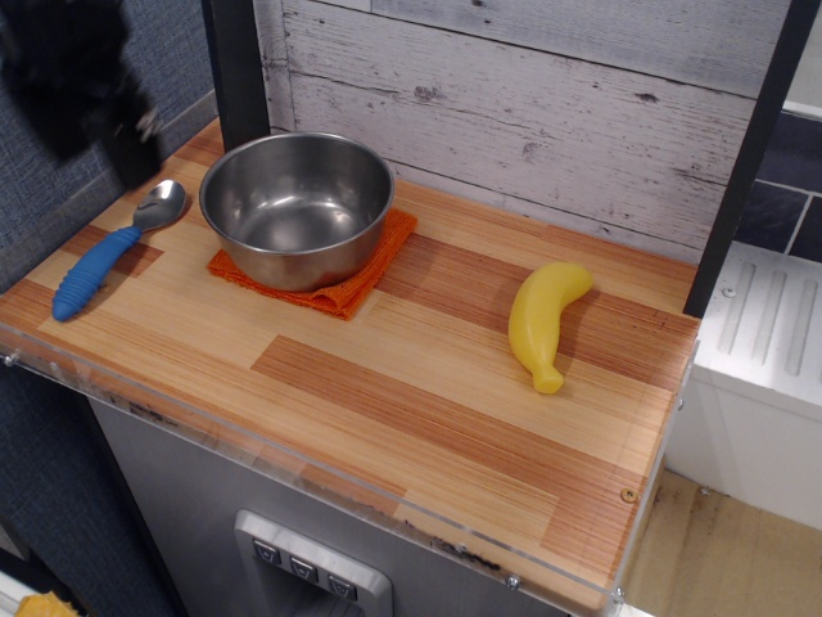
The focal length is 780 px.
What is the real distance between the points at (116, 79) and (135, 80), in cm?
1.0
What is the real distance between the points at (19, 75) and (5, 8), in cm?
5.2
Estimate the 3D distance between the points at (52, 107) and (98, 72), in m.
0.064
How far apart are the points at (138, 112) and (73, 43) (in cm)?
4.3
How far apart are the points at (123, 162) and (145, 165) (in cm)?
2.2
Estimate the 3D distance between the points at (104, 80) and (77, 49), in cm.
2.4
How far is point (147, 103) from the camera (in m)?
0.385
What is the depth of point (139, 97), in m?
0.379
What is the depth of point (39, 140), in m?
0.423
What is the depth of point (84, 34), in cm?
37.1
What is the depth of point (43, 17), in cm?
35.1
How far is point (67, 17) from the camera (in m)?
0.361
